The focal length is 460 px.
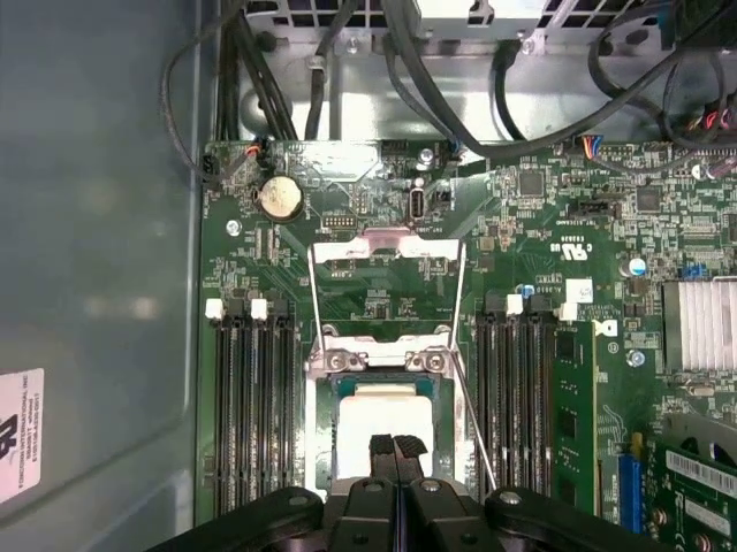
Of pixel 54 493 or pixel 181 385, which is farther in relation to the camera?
pixel 181 385

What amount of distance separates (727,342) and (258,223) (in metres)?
0.229

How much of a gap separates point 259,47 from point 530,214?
6.64 inches

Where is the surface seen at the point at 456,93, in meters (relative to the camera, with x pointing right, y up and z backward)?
(0.048, 0.100, -0.242)

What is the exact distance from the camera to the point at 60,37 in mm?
124

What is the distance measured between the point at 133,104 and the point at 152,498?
0.153 meters

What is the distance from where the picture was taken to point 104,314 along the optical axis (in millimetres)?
148

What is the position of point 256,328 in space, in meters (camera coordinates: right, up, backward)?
(-0.052, -0.022, -0.217)

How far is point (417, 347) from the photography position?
217 mm

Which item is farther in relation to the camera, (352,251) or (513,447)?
(513,447)

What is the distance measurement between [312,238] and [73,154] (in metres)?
0.111

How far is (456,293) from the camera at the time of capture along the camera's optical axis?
0.217 m

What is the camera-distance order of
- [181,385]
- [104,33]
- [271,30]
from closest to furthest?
[104,33]
[181,385]
[271,30]

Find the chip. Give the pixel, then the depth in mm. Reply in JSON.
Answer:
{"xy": [380, 407], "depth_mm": 211}

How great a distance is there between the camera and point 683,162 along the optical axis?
0.225m

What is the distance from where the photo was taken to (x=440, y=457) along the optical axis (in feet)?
0.706

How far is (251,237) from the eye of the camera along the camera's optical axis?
224 millimetres

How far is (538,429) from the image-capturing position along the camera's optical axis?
0.214 m
